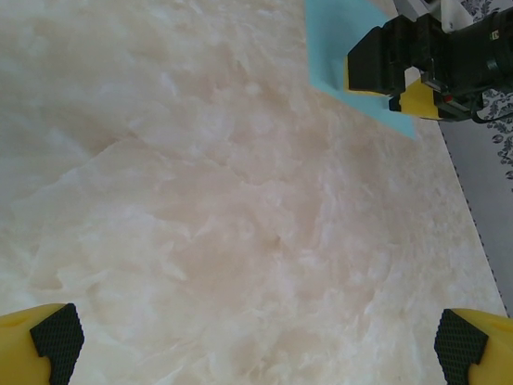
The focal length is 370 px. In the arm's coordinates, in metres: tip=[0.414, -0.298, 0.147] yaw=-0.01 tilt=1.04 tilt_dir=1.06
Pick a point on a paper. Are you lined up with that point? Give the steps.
Paper: pixel (340, 16)
Where the gripper would land, going straight down: (96, 333)
Error right in the picture ≈ 0.221 m
Error up in the picture ≈ 0.367 m
Picture right, in the arm's axes = (cos(yaw), sin(yaw)) = (cos(-0.01), sin(-0.01)) = (1.000, -0.010)
Picture up, in the arm's axes = (-sin(yaw), cos(yaw)) = (0.010, 1.000)
Move = error right × picture right + error up × picture up = 0.221 × (1.000, -0.010) + 0.367 × (0.010, 1.000) = (0.225, 0.365) m
Goal = tip + move = (0.414, -0.298) + (0.225, 0.365) = (0.639, 0.067) m
Length of the move = √(0.225² + 0.365²) = 0.429 m
Lined up (within 0.02 m)? 0.429 ≥ 0.02, so no
